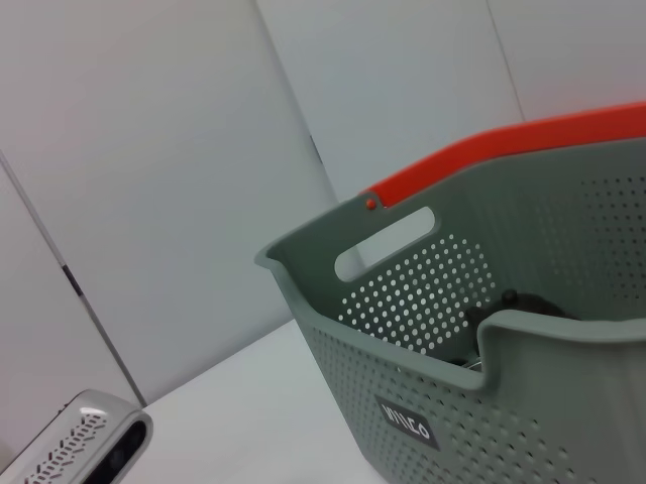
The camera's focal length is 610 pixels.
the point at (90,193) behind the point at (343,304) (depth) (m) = 0.267
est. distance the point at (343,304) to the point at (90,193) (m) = 0.433
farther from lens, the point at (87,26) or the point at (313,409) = point at (87,26)
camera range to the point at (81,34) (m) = 0.766
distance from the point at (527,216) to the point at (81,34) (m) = 0.580
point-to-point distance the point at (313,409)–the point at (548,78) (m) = 0.387
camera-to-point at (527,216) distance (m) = 0.551
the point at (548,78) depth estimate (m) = 0.511
